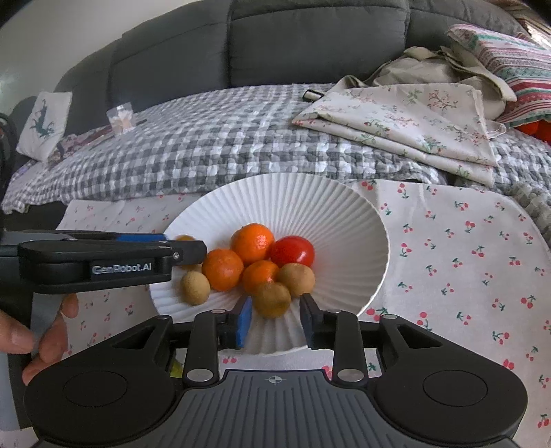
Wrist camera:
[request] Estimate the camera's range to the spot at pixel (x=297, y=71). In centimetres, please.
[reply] 64.9 cm
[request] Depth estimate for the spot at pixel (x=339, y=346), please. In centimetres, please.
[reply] 7.1 cm
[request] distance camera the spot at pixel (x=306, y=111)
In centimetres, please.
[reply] 36.0 cm
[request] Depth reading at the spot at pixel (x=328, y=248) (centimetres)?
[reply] 23.5 cm
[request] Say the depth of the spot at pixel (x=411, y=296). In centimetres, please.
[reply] 19.7 cm
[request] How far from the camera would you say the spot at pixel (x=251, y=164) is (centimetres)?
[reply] 33.9 cm
